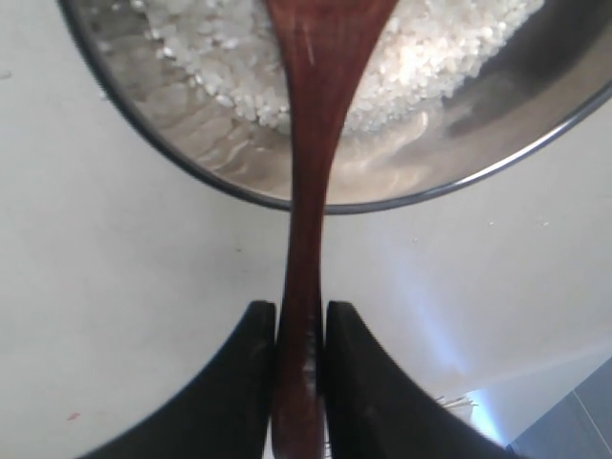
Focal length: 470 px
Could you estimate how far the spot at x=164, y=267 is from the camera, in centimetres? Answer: 24 cm
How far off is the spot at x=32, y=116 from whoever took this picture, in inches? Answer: 6 in
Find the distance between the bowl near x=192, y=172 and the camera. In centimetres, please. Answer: 11 cm
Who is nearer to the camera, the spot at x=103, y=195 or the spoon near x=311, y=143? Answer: the spoon near x=311, y=143
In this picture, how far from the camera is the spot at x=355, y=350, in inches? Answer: 4 in
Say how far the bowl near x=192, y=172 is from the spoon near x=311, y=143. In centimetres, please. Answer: 3 cm
